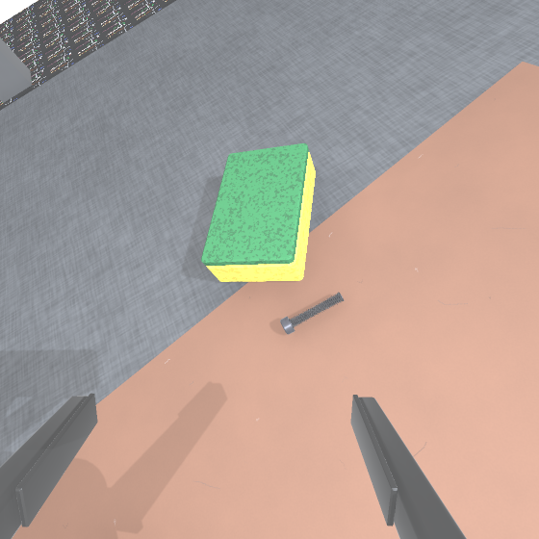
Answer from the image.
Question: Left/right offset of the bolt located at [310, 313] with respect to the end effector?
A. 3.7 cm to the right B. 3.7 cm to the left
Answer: A

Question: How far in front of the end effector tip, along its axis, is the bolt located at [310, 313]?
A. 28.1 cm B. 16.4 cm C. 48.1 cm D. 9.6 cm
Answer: D

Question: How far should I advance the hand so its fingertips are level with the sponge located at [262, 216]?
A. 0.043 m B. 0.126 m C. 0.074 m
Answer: B

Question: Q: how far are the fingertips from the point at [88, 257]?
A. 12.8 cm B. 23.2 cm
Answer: B

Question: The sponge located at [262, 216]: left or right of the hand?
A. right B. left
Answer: A

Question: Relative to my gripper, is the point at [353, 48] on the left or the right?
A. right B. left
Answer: A

